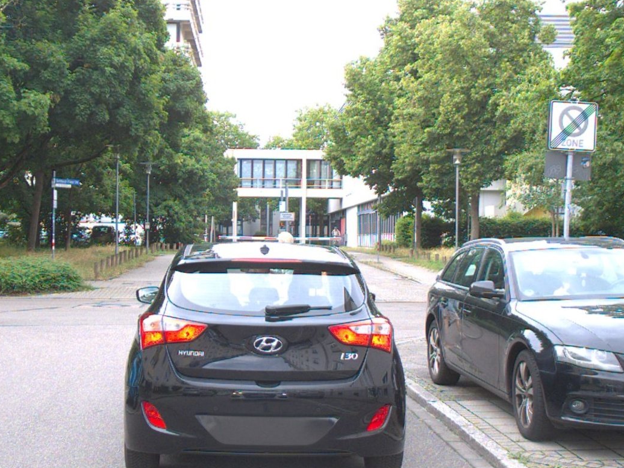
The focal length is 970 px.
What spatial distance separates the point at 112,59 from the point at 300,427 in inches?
985

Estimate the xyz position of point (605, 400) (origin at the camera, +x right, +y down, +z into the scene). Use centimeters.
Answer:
(197, 107, 669)

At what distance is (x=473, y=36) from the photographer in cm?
4307

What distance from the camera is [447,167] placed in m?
44.5

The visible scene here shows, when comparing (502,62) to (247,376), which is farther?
(502,62)

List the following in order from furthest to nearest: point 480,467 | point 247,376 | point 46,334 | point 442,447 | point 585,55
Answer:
point 585,55
point 46,334
point 442,447
point 480,467
point 247,376

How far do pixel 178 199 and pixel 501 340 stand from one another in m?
52.0

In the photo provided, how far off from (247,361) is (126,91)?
86.0 feet

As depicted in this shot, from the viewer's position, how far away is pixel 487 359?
8320 millimetres

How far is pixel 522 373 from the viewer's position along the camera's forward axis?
7600 mm

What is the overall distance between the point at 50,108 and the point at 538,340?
25181 millimetres

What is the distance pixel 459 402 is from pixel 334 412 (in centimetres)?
353

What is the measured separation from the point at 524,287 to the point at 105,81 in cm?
2296

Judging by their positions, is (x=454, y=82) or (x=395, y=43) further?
(x=395, y=43)

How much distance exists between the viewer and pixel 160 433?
5.61 meters

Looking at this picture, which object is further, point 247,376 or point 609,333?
point 609,333

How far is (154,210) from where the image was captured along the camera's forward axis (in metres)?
56.9

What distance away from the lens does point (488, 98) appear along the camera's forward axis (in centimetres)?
4417

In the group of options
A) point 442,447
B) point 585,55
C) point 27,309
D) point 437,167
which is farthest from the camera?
point 437,167

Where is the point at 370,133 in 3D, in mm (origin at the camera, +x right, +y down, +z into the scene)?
(2962, -4887, 50100)

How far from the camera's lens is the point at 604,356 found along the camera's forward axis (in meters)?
6.78

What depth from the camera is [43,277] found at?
25.1m

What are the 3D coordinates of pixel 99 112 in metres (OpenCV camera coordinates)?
(-6.55, -3.57, 29.71)
